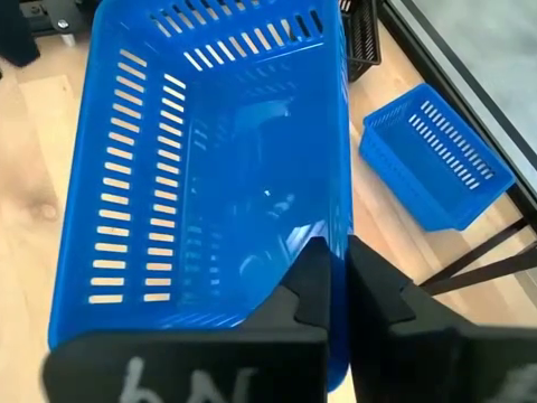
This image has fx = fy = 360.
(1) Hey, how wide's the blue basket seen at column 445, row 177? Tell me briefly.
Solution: I'd estimate 16.1 cm.
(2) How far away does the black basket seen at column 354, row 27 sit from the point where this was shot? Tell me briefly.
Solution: Around 49.5 cm.
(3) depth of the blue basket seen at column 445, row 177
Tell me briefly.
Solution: About 45.7 cm.
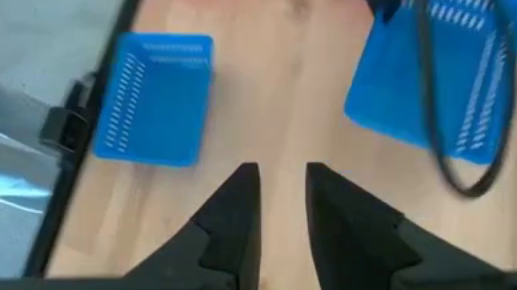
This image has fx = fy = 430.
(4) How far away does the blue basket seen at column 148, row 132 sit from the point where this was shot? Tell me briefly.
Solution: Around 52.5 cm.
